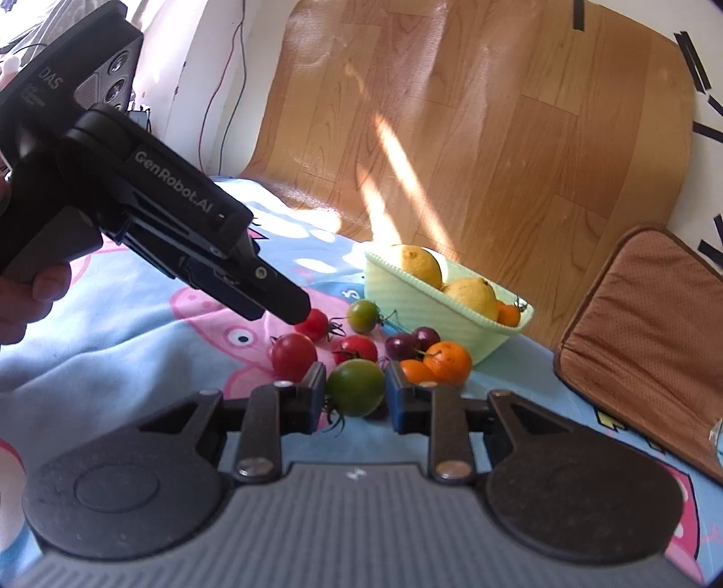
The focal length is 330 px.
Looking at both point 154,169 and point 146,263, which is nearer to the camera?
point 154,169

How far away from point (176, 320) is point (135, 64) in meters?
0.169

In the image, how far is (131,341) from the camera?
178 millimetres

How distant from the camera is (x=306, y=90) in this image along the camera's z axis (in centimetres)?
57.9

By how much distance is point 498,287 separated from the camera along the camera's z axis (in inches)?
15.69

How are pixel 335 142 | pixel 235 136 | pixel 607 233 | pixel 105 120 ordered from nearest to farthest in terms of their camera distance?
pixel 105 120 → pixel 607 233 → pixel 335 142 → pixel 235 136

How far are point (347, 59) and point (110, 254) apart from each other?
0.517 metres

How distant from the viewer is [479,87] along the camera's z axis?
412 mm

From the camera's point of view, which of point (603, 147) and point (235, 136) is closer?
point (603, 147)

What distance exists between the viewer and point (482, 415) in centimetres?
8.7

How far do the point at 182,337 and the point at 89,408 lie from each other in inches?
3.30

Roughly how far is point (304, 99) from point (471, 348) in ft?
1.854

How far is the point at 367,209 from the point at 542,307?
33.1 cm

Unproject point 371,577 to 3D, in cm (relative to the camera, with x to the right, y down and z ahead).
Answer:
(0.2, 3.7, 3.2)

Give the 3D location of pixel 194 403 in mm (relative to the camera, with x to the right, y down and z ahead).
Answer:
(-44, 31, 82)

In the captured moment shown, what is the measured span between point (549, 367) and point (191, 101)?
85.8cm

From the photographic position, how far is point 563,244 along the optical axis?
0.413 meters

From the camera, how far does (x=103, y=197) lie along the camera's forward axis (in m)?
0.111

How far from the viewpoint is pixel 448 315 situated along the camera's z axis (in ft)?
0.894

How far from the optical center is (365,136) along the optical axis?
544 mm

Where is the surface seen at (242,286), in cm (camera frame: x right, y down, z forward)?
(-4.9, -0.1, 14.5)

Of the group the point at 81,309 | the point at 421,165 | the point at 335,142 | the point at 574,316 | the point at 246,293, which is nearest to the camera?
the point at 246,293

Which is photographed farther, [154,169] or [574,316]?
[574,316]
